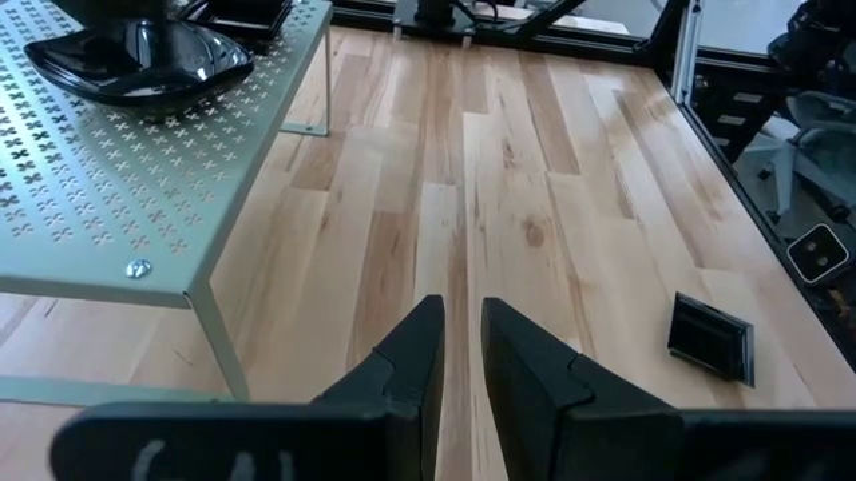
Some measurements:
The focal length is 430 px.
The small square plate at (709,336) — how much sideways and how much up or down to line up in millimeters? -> 213 mm right; 132 mm down.
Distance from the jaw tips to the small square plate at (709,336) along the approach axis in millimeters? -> 204 mm.
